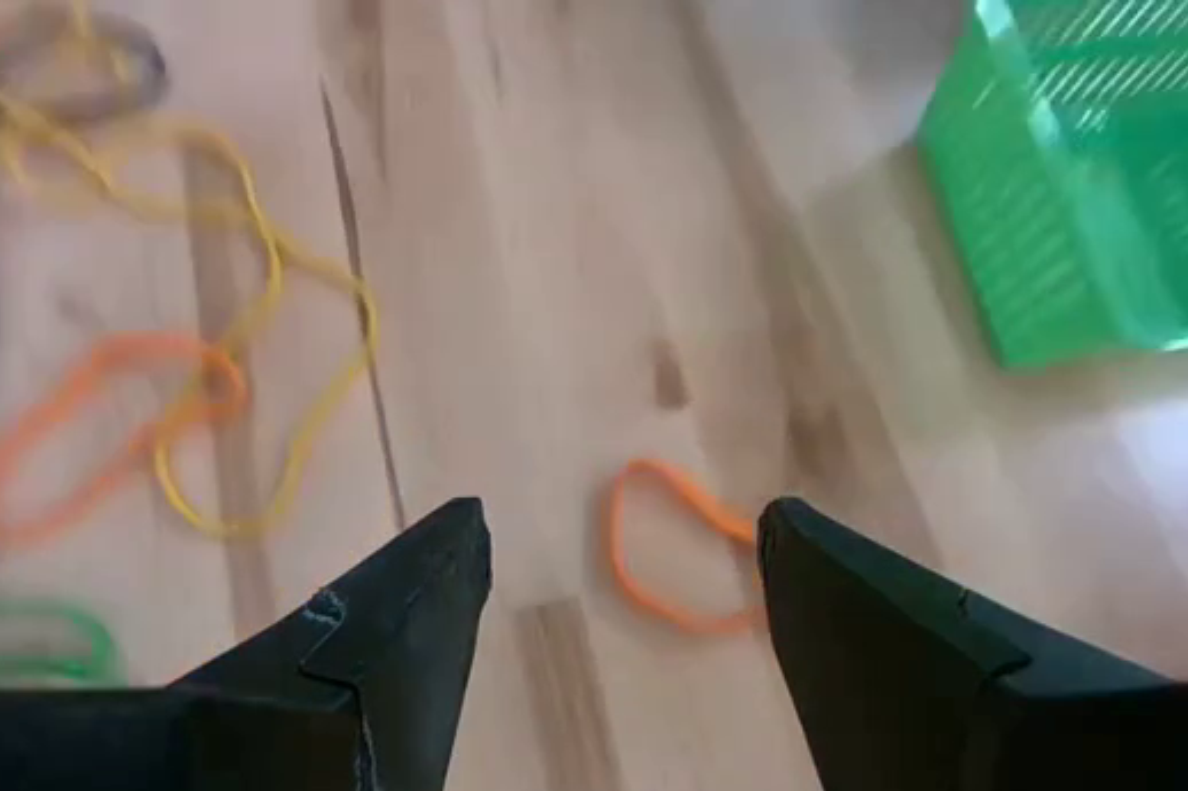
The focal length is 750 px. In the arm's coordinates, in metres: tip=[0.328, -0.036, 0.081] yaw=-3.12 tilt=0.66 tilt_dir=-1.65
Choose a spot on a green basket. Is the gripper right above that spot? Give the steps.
Green basket: pixel (1111, 127)
Going straight down, the gripper lands at: (579, 578)
Offset right in the image ≈ 0.187 m
Offset up in the image ≈ 0.154 m
Image right, in the arm's axes = (cos(yaw), sin(yaw)) = (cos(-3.12), sin(-3.12)) = (-1.000, -0.022)
Image up, in the arm's axes = (-sin(yaw), cos(yaw)) = (0.022, -1.000)
Move = offset right · image right + offset up · image up = 0.187 · (-1.000, -0.022) + 0.154 · (0.022, -1.000) = (-0.184, -0.158) m
Target = tip + move = (0.328, -0.036) + (-0.184, -0.158) = (0.144, -0.194) m
Distance to move = √((-0.184)² + (-0.158)²) = 0.243 m
Lined up (within 0.02 m)? 0.243 ≥ 0.02, so no
